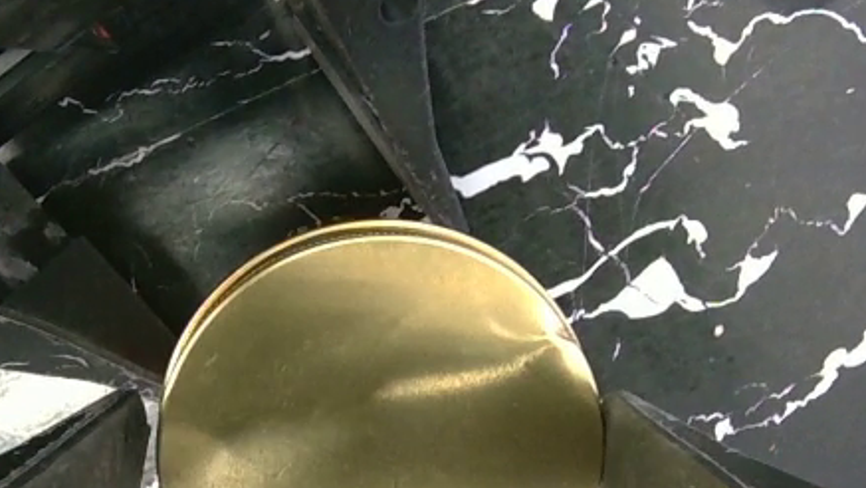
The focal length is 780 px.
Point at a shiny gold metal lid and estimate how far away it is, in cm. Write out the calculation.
Location: (381, 437)
Endpoints: (161, 441), (601, 441)
Span in the image = 601 - 161 = 440 px
True span: about 7.8 cm
Distance from the camera = focal length * true span / span in the image = 780 * 7.8 / 440 = 13.8 cm
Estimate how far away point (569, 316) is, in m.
0.21
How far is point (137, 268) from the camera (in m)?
0.20
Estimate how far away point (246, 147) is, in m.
0.20
